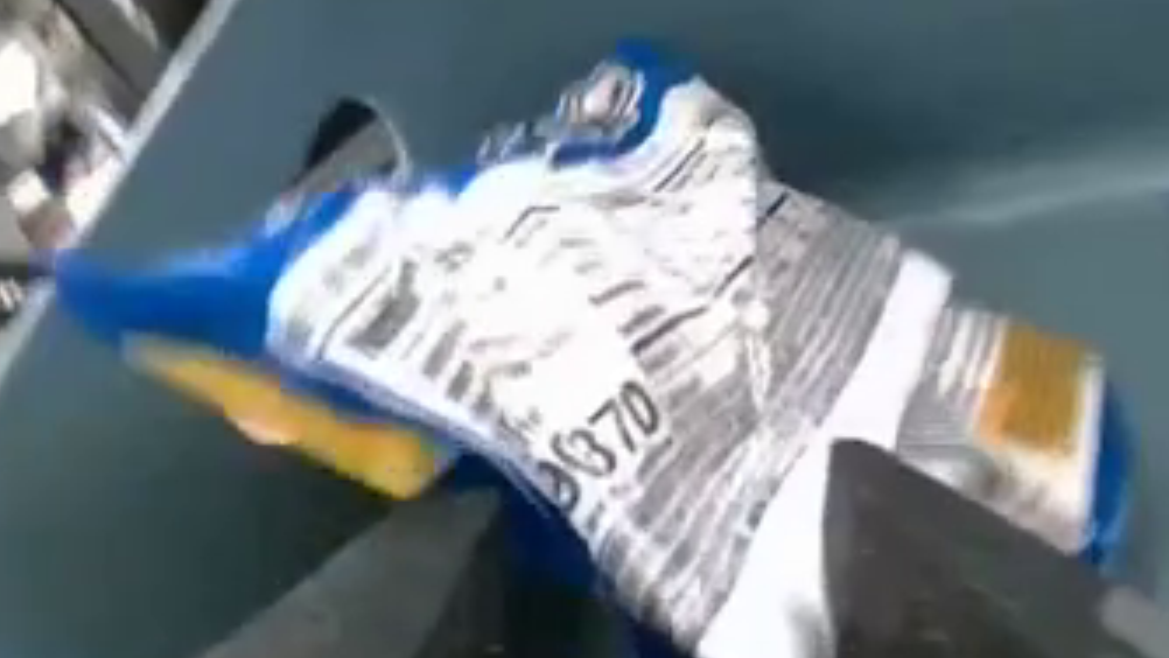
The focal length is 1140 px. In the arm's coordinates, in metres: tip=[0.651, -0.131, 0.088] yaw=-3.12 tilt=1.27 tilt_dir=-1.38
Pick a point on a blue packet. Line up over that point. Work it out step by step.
Blue packet: at (610, 372)
Where the gripper would land: (667, 510)
Offset right in the picture ≈ 0.000 m
Offset up in the picture ≈ 0.007 m
Picture right, in the arm's axes = (cos(yaw), sin(yaw)) = (cos(-3.12), sin(-3.12)) = (-1.000, -0.022)
Picture up, in the arm's axes = (-sin(yaw), cos(yaw)) = (0.022, -1.000)
Move = offset right · picture right + offset up · picture up = 0.000 · (-1.000, -0.022) + 0.007 · (0.022, -1.000) = (0.000, -0.007) m
New position = tip + move = (0.651, -0.131) + (0.000, -0.007) = (0.651, -0.138) m
Distance to move = √(0.000² + (-0.007)²) = 0.007 m
Lined up to begin with (within 0.02 m)? 0.007 < 0.02, so yes
